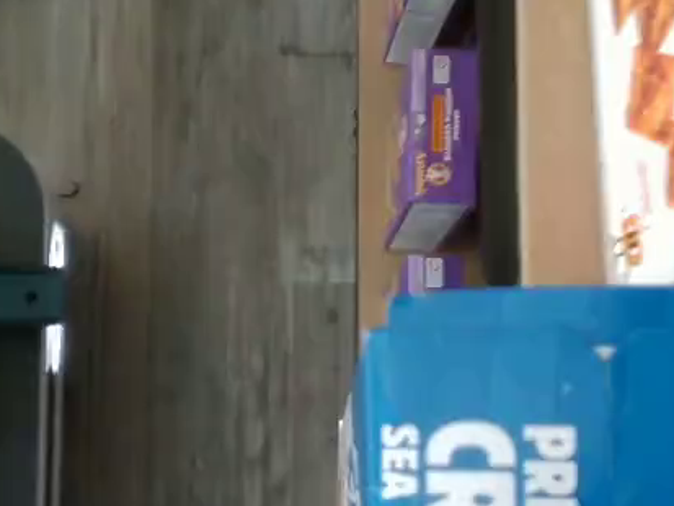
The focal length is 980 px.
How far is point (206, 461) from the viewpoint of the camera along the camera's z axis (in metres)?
1.040

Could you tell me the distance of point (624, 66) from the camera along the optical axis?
1.115ft

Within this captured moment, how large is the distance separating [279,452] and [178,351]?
15.4 centimetres

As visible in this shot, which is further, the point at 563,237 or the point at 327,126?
the point at 327,126

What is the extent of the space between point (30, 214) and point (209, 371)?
36.5 centimetres

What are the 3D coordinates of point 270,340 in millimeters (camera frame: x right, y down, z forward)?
(-73, 95, 1074)

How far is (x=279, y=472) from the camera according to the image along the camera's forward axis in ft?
3.422

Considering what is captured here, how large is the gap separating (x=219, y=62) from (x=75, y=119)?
0.171 m

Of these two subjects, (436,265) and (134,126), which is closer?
(436,265)

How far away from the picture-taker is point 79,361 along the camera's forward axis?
1.053 metres

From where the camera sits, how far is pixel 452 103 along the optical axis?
2.814ft

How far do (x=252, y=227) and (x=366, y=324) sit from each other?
7.11 inches

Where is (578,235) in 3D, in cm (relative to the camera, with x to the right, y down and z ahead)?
(9.0, -0.6, 36.5)

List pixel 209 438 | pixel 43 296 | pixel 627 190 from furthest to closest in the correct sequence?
pixel 209 438, pixel 43 296, pixel 627 190

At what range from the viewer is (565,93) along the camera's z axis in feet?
1.238

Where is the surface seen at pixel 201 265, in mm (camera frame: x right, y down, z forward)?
(-149, 14, 1086)

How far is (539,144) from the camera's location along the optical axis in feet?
1.222

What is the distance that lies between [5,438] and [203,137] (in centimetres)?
49.3

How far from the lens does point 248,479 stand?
1039 mm

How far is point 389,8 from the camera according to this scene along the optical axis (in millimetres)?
1044

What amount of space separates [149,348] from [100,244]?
12.6 cm

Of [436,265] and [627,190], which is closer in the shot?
[627,190]

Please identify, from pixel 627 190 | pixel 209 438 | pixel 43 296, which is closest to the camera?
pixel 627 190
